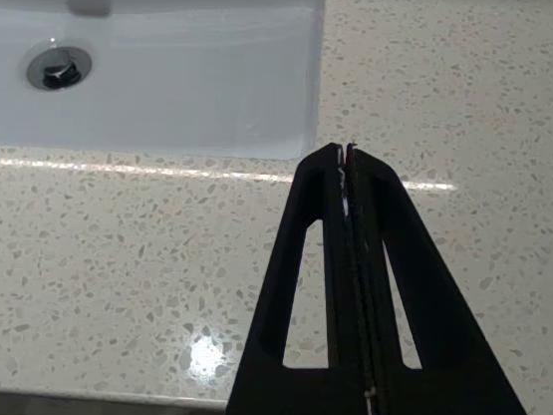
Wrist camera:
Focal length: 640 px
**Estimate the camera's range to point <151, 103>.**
About 513 mm.

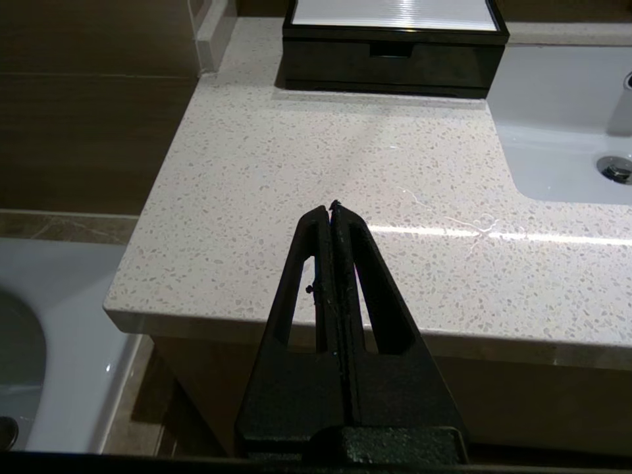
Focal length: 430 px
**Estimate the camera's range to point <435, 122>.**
About 432 mm.

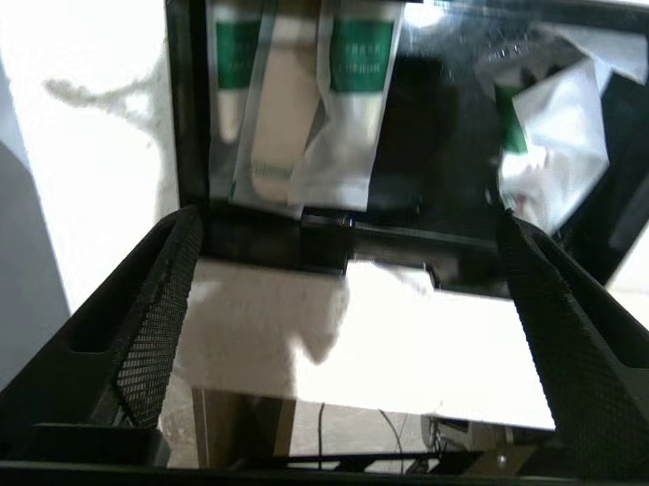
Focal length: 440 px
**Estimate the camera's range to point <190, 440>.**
About 774 mm.

